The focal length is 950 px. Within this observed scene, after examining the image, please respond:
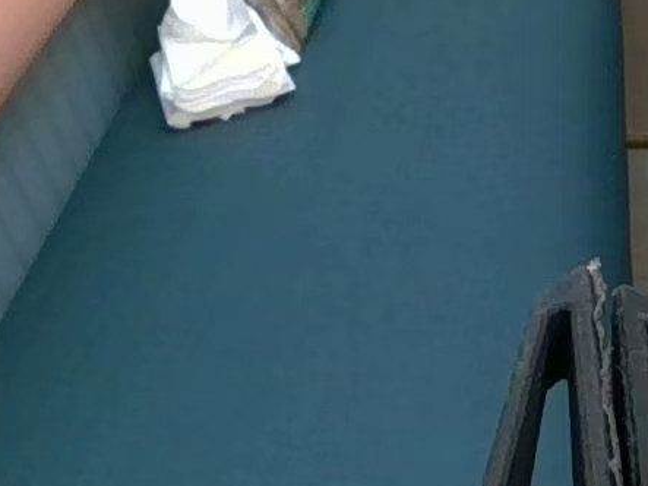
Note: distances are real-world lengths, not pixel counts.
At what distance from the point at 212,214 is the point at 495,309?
30.5 centimetres

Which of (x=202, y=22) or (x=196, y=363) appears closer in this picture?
(x=196, y=363)

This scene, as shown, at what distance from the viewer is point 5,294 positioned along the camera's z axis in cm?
91.9

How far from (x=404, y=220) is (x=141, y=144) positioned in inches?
12.70

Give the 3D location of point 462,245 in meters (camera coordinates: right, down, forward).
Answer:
(0.123, 0.001, 0.837)

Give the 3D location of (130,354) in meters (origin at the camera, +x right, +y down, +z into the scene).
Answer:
(-0.154, 0.093, 0.821)

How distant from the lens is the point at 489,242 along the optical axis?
833mm

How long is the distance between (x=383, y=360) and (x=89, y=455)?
0.230 metres

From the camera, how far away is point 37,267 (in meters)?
0.939

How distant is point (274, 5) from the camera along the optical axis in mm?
1113

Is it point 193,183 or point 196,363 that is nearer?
point 196,363

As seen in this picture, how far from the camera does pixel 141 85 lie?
1147 mm

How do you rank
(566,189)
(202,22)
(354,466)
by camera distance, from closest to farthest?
(354,466) < (566,189) < (202,22)

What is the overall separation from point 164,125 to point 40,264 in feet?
0.707

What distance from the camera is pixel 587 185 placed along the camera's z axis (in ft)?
2.827

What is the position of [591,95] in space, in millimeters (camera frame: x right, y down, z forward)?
(276, -153, 970)

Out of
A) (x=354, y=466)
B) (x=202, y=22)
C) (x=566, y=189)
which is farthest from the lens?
(x=202, y=22)

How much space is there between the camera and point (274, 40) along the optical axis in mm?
1088

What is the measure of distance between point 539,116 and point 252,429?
44.5 cm

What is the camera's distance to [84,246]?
94.5cm

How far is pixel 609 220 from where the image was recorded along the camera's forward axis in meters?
0.823

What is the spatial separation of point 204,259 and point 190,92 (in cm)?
22.8

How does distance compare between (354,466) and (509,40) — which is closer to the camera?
(354,466)
